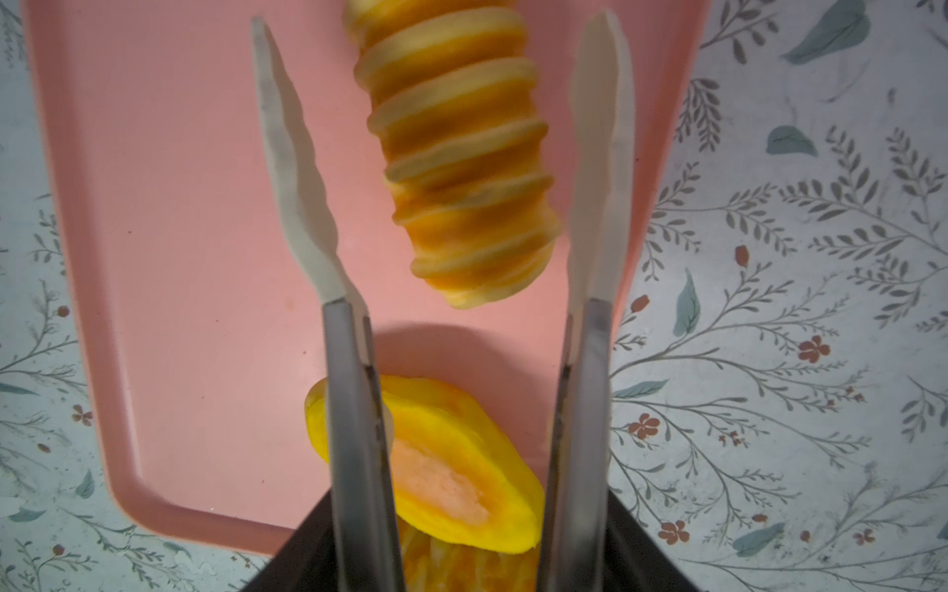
(1) Moving the long ridged roll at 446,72 so it sits at the pink case at 195,301: farther from the camera, or closer to the camera?
A) closer
B) farther
Solution: B)
(2) The pink case at 195,301 is fixed in place; which horizontal direction should the long ridged roll be shifted to reach it?
A) left
B) right
Solution: A)
(3) In this photo, would you say the long ridged roll is down or up from the pink case at 195,301?
A) up
B) down
Solution: A)
